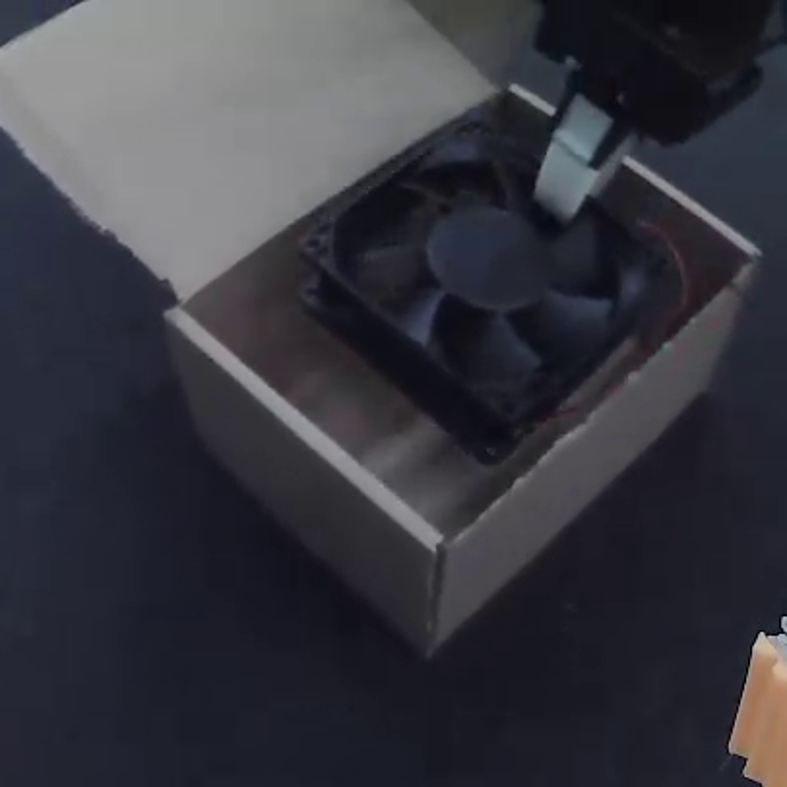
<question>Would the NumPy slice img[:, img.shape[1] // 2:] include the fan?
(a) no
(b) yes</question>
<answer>(b) yes</answer>
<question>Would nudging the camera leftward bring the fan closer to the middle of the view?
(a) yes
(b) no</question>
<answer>(b) no</answer>
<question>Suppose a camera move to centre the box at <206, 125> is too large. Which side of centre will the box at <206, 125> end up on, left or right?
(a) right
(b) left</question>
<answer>(a) right</answer>
